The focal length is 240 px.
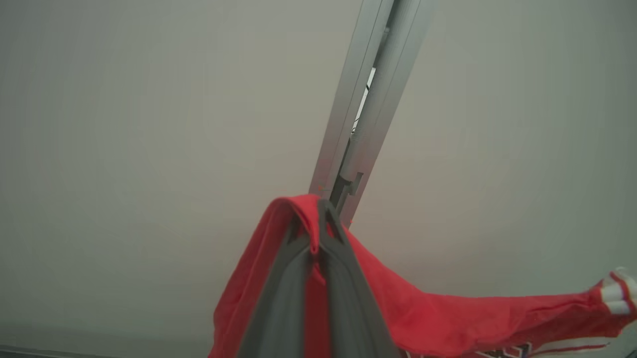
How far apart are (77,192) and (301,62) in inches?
10.91

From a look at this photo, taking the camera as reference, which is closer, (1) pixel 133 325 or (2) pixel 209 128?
(2) pixel 209 128

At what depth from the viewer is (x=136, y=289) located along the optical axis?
1.053 feet

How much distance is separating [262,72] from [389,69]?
0.452ft

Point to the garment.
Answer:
(437, 317)

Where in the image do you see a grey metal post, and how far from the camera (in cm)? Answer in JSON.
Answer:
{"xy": [367, 110], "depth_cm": 28.3}

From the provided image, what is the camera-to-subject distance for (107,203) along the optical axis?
0.264 metres

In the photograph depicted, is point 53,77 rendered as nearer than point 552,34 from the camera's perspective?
Yes

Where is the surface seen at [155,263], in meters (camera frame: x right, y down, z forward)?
(-0.211, 0.097, 0.308)

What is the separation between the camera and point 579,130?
0.336 meters

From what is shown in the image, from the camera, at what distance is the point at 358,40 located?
25.0cm

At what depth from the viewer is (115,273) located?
305 millimetres

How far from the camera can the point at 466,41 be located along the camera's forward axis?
26.5 cm

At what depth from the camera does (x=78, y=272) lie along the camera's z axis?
11.61 inches

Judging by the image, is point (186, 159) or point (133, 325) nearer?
point (186, 159)

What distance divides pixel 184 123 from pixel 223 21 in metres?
0.102

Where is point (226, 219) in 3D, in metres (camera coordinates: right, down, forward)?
(-0.115, 0.038, 0.299)

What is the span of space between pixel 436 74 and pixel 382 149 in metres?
0.102

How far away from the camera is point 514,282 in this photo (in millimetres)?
463
